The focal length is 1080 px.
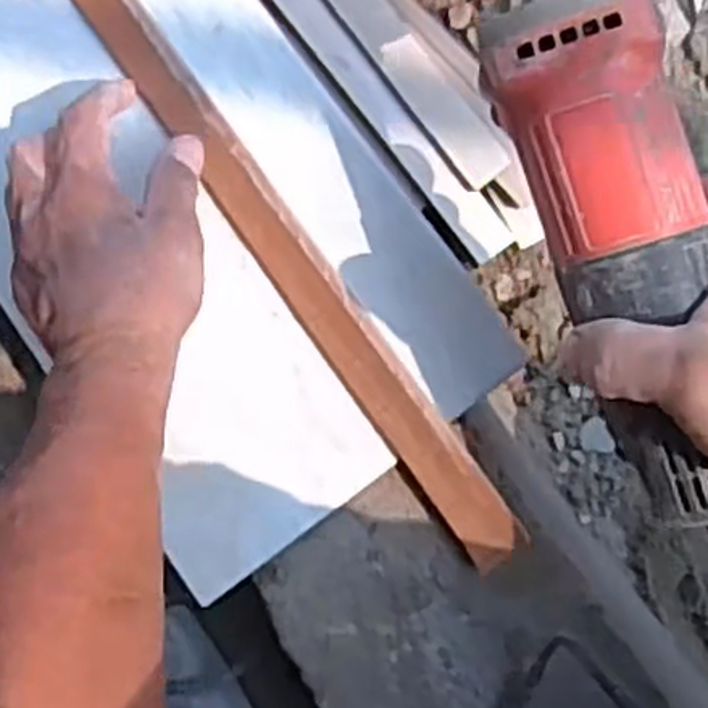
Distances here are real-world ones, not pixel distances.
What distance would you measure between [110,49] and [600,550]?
369mm

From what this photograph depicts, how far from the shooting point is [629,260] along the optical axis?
376mm

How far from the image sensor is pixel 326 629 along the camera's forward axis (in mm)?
538

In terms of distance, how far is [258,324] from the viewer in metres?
0.526

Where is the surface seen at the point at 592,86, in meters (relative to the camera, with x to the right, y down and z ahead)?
(0.084, -0.094, 0.368)

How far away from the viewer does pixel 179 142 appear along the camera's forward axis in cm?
50.2

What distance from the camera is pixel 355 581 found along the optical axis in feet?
1.743

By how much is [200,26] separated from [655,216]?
0.870ft

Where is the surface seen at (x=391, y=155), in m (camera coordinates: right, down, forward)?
(0.021, -0.112, 0.594)

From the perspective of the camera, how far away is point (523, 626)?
20.44 inches

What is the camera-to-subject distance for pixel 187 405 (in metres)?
0.529

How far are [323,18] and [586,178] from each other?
27.0 centimetres

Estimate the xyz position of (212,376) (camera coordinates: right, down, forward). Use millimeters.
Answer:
(-69, 9, 529)

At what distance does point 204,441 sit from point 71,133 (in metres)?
0.162

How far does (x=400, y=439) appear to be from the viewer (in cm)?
50.9

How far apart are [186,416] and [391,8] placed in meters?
0.253

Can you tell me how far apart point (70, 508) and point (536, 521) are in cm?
24.5

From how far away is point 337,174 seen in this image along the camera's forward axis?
0.514m
